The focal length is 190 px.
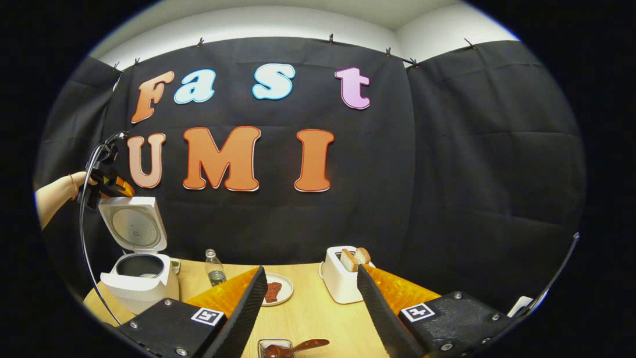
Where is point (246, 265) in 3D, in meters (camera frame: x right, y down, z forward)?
(-0.313, 0.433, 0.692)

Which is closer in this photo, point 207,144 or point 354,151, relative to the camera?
point 207,144

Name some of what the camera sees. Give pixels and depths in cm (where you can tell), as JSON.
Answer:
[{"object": "bottle", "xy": [215, 269], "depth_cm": 43.4}, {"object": "plate", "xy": [283, 282], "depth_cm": 57.8}, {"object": "bench", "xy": [336, 328]}, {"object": "toaster", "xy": [337, 278], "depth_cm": 48.2}, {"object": "spoon", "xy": [298, 347]}, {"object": "rice cooker", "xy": [138, 281]}]

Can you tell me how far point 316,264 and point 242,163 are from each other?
23.61 inches

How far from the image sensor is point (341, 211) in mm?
880

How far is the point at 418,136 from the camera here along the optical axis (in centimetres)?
92.5

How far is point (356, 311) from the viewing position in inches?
16.76

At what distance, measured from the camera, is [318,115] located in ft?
2.660

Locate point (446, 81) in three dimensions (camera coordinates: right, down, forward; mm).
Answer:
(715, -620, 700)

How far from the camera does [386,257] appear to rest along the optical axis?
95.1 cm

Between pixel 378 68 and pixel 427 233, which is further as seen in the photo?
pixel 378 68

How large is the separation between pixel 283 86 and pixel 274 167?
44.0 centimetres

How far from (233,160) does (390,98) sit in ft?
2.933

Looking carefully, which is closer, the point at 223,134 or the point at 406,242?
the point at 223,134

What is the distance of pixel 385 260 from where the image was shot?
952mm

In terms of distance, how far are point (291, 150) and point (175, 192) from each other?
23.66 inches

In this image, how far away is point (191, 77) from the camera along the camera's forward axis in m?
0.634

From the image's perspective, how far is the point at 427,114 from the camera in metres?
0.852
